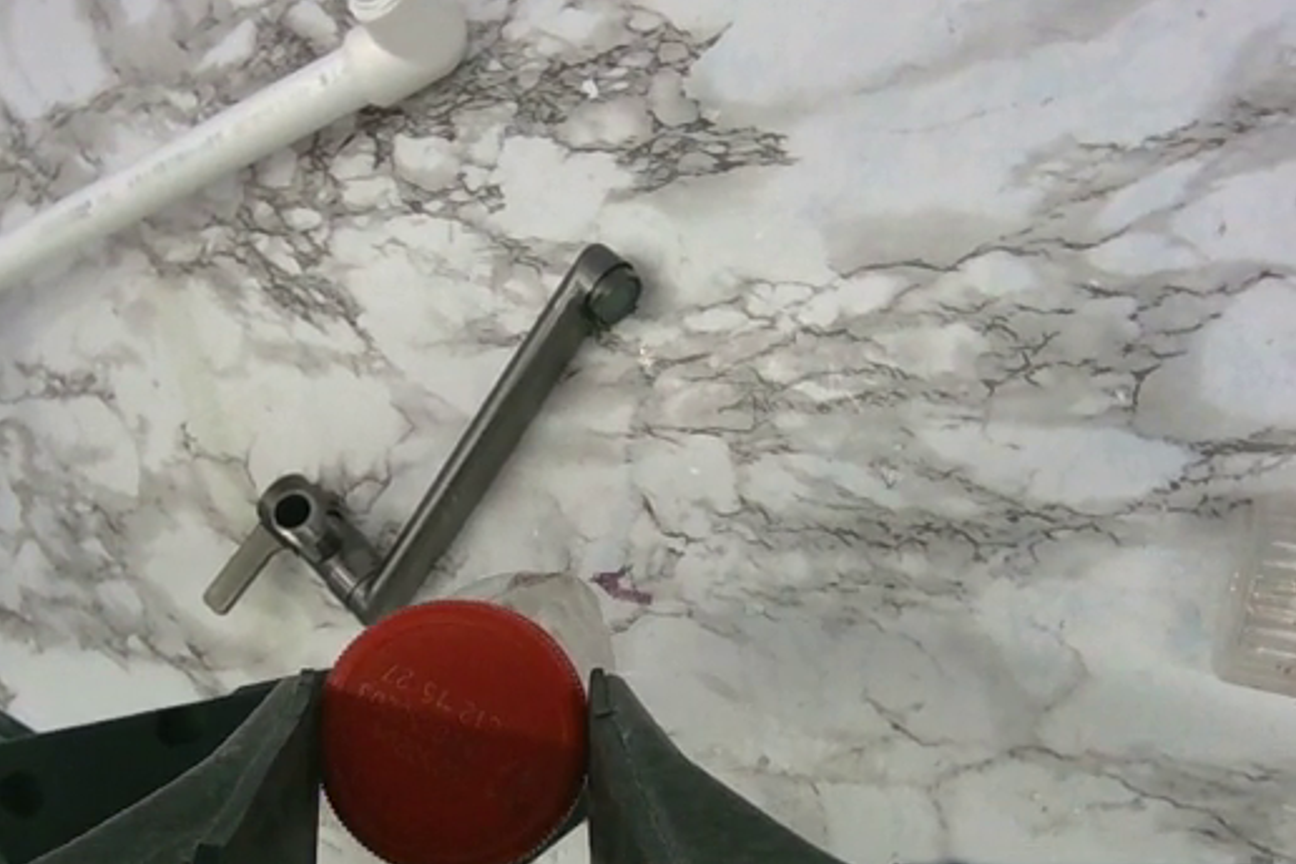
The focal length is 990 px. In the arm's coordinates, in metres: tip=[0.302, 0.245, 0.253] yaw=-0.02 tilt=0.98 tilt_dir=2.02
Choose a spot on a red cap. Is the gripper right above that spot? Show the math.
Red cap: pixel (455, 704)
Going straight down, the gripper lands at: (466, 701)
Gap right in the image ≈ 0.008 m
Gap up in the image ≈ 0.002 m
Image right, in the arm's axes = (cos(yaw), sin(yaw)) = (cos(-0.02), sin(-0.02)) = (1.000, -0.020)
Image up, in the arm's axes = (-sin(yaw), cos(yaw)) = (0.020, 1.000)
Move = gap right × image right + gap up × image up = 0.008 × (1.000, -0.020) + 0.002 × (0.020, 1.000) = (0.008, 0.002) m
New position = tip + move = (0.302, 0.245) + (0.008, 0.002) = (0.310, 0.247) m
Distance to move = √(0.008² + 0.002²) = 0.008 m
Lined up (within 0.02 m)? 0.008 < 0.02, so yes
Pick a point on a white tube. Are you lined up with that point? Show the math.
White tube: pixel (315, 94)
Going straight down, the gripper lands at: (466, 701)
Gap right in the image ≈ -0.221 m
Gap up in the image ≈ 0.220 m
Image right, in the arm's axes = (cos(yaw), sin(yaw)) = (cos(-0.02), sin(-0.02)) = (1.000, -0.020)
Image up, in the arm's axes = (-sin(yaw), cos(yaw)) = (0.020, 1.000)
Move = gap right × image right + gap up × image up = -0.221 × (1.000, -0.020) + 0.220 × (0.020, 1.000) = (-0.217, 0.224) m
New position = tip + move = (0.302, 0.245) + (-0.217, 0.224) = (0.085, 0.469) m
Distance to move = √((-0.217)² + 0.224²) = 0.312 m
Lined up (within 0.02 m)? 0.312 ≥ 0.02, so no
